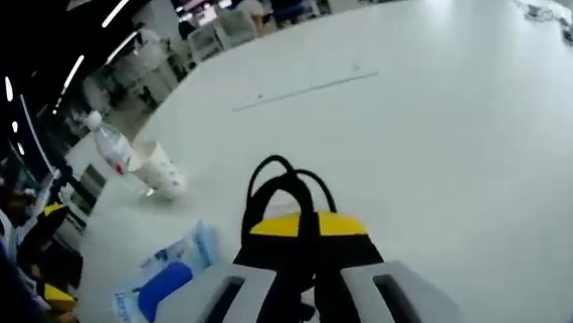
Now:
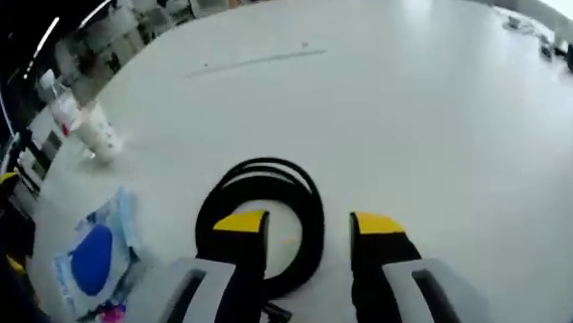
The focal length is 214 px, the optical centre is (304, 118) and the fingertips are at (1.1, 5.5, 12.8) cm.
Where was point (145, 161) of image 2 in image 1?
[215, 197]
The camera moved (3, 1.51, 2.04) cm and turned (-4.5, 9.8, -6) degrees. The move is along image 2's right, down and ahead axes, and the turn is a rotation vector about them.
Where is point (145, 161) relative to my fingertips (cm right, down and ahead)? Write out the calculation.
Match in image 1: (215, 197)
Lens distortion: too large to triangulate
Estimated depth ≈ 21.4 cm
Right of the camera ≈ -20.4 cm
Down from the camera ≈ 5.5 cm
Offset = (right, down, depth) − fingertips = (-20.4, 5.5, 21.4) − (1.1, 5.5, 12.8) = (-21.5, 0.0, 8.6) cm
Would closing now pinch that exact spot? no
